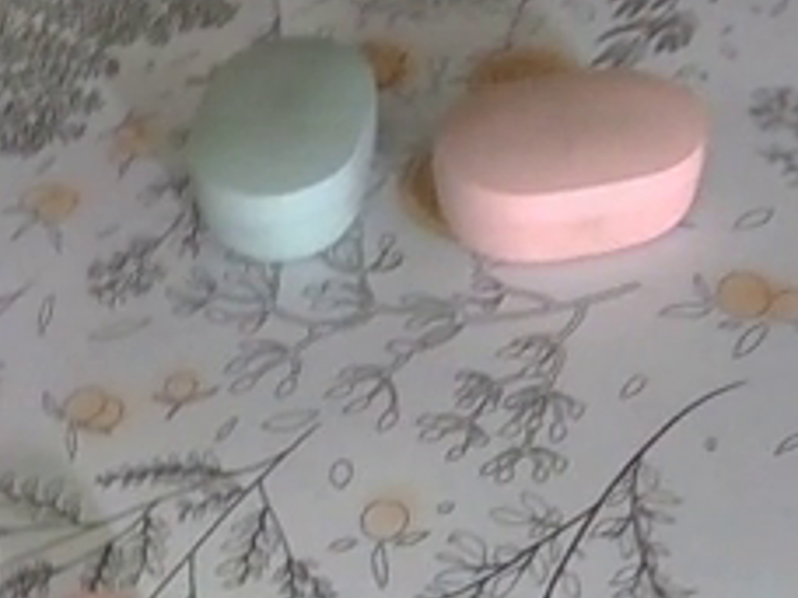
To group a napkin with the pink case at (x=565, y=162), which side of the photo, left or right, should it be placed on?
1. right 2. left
1. right

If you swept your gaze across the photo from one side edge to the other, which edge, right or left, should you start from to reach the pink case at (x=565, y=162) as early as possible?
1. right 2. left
1. right

